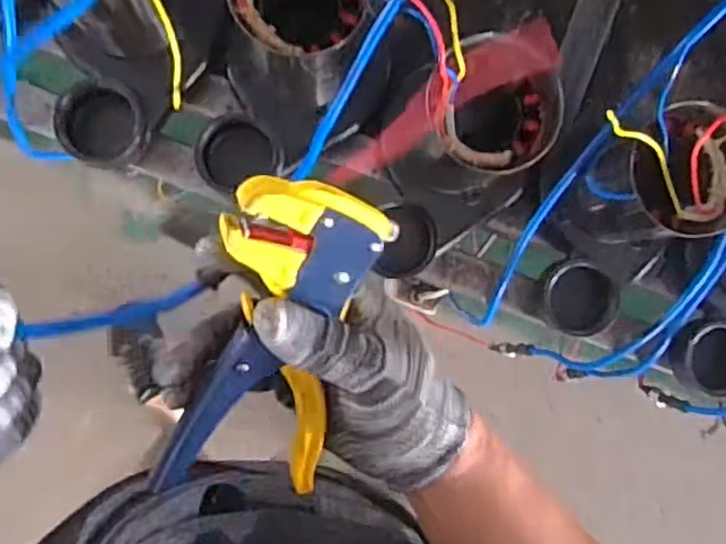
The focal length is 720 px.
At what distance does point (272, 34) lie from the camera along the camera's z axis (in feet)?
1.601

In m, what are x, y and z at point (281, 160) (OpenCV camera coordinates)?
(-0.065, -0.091, 0.597)

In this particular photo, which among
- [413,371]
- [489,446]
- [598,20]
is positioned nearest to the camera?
[413,371]

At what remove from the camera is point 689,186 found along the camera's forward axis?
1.626 feet

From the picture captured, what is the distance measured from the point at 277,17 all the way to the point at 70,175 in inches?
41.32

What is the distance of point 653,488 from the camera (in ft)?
4.834

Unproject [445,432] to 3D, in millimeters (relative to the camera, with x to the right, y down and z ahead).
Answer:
(42, 80, 358)

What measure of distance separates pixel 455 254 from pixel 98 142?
32.5cm

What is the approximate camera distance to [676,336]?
24.78 inches

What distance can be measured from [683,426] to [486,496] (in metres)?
1.230

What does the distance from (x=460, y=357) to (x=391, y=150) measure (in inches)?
37.35

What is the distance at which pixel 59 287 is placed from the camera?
1.511 m

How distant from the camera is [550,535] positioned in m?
0.386

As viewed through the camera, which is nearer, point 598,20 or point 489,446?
point 489,446

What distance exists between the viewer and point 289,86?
0.577m

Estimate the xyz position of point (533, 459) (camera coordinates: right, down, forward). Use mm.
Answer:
(359, 391, 1496)

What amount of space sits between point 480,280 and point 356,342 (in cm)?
34.7

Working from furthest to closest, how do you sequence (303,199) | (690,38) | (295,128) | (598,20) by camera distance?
(598,20)
(295,128)
(690,38)
(303,199)

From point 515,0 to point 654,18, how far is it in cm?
13.3

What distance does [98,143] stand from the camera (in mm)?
638

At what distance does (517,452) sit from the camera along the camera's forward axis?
1.505 meters

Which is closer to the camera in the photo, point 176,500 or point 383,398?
point 383,398
